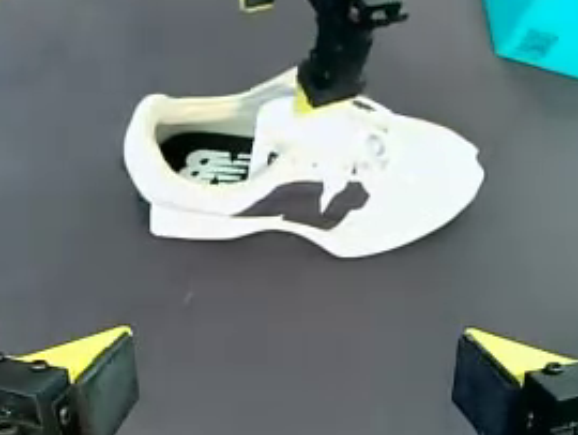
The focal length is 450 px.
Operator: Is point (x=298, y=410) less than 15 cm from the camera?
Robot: No
